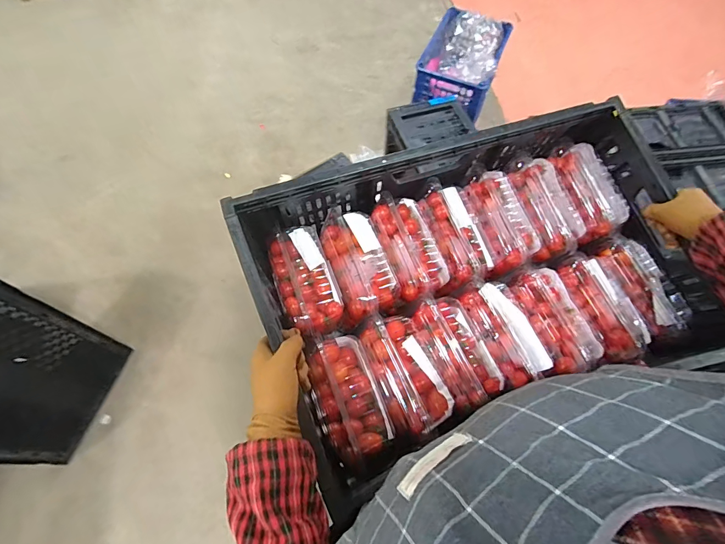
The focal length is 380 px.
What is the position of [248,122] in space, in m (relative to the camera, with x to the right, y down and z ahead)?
(-0.570, -0.748, 1.877)

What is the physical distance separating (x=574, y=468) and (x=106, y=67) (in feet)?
8.829

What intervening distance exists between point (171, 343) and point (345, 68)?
5.669 ft

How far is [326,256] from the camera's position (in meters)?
0.569

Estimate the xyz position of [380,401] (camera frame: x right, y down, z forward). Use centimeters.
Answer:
(2.3, 16.7, 48.4)

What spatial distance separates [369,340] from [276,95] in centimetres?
179.9

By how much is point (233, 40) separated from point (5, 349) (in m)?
1.969

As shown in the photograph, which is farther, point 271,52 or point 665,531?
point 271,52

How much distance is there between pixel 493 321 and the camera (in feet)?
1.712

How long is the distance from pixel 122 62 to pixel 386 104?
147.9 centimetres

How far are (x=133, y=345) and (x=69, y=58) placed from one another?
1817 millimetres

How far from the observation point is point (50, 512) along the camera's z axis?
3.796ft

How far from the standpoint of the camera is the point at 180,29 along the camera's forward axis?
2203mm

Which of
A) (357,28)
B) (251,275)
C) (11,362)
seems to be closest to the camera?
(251,275)

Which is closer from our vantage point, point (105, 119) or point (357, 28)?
point (105, 119)

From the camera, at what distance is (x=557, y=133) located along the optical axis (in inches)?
23.71

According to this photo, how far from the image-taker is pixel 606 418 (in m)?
0.238

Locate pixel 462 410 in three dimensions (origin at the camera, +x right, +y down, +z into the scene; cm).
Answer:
(13.1, 18.1, 48.9)

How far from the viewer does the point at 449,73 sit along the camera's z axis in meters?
1.253

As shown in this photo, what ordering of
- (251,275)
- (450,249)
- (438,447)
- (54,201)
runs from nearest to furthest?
(438,447)
(251,275)
(450,249)
(54,201)

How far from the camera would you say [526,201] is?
586mm

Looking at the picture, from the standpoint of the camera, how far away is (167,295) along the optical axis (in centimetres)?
147.3

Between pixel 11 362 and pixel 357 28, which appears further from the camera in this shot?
pixel 357 28
